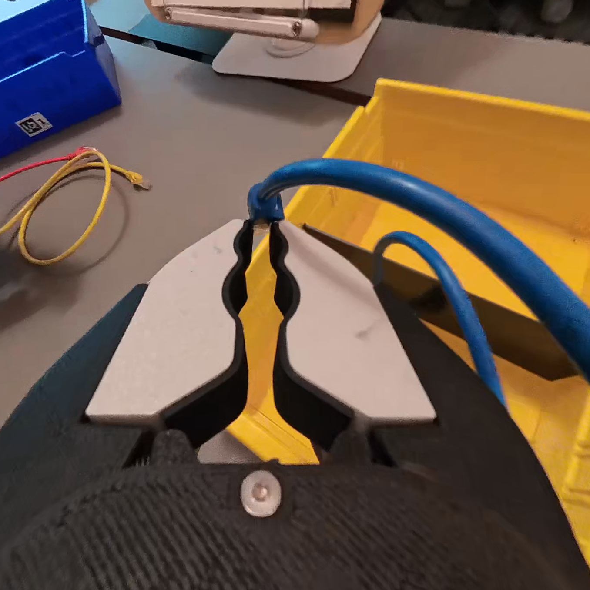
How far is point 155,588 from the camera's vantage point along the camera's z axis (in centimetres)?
4.5

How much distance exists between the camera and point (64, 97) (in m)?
0.451

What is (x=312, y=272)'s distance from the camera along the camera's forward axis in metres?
0.101

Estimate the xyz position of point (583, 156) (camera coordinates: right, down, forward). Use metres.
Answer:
(0.200, -0.101, 0.257)

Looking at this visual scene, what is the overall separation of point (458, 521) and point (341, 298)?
0.164 ft

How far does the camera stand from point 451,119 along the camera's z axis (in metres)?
0.279

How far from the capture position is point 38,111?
45.2cm

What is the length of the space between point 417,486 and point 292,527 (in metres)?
0.019

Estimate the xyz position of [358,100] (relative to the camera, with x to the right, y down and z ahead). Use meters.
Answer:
(0.077, -0.248, 0.418)

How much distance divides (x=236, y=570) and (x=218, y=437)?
26.5 cm

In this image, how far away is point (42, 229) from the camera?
0.418 m

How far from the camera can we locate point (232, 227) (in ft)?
0.383

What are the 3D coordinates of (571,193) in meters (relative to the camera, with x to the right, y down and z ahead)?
(0.211, -0.083, 0.286)

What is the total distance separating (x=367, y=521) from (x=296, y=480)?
0.034ft

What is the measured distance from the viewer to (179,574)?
0.153 ft

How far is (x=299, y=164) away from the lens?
3.32 inches

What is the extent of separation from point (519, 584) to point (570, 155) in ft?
0.990
